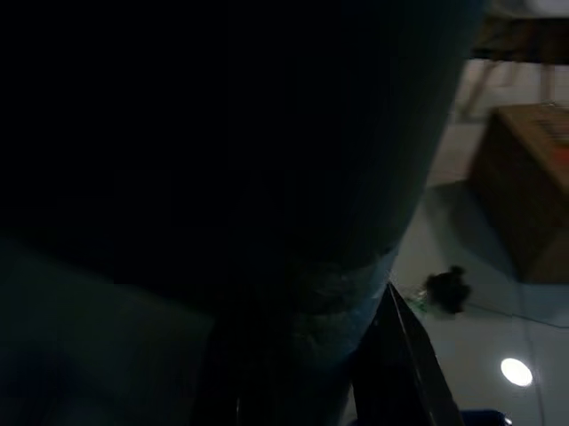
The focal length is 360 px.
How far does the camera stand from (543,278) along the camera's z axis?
883 millimetres

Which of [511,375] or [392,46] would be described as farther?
[511,375]

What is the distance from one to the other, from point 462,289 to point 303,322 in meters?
0.904

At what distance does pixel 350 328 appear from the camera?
61mm

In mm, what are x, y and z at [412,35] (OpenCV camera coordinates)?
(12, -17, 35)

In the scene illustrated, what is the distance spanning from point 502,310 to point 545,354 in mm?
117

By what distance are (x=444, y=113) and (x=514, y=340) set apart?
3.112 ft

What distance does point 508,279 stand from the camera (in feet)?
2.991

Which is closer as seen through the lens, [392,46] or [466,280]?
[392,46]

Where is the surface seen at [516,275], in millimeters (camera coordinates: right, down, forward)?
(584, 162, 918)

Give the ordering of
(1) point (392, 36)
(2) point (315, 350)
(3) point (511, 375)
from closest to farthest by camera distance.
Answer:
1. (1) point (392, 36)
2. (2) point (315, 350)
3. (3) point (511, 375)

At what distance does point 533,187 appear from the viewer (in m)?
0.873

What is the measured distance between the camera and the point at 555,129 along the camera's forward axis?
0.940m

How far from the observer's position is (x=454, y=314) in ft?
2.774

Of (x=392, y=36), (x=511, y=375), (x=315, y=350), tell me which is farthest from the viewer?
(x=511, y=375)

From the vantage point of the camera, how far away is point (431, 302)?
34.16 inches

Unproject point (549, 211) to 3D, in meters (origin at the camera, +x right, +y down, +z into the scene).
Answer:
(0.597, -0.002, 0.819)

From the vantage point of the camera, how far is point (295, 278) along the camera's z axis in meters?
0.056

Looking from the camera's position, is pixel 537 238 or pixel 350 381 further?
pixel 537 238

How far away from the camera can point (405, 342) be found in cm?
6.7

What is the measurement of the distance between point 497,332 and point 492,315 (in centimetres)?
4.0
